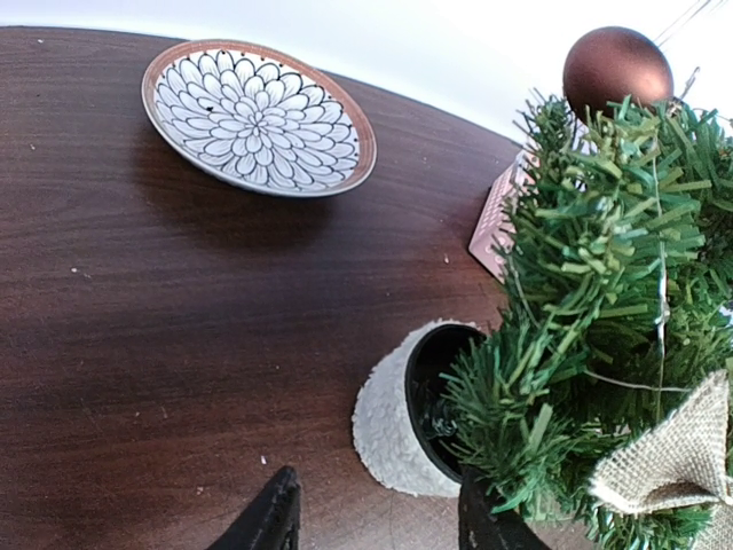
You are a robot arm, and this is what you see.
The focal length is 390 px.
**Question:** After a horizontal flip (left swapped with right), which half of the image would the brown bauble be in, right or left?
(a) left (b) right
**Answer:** a

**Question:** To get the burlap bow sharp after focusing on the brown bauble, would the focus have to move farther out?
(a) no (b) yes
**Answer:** a

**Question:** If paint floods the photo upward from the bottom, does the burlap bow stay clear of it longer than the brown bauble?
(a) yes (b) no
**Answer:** b

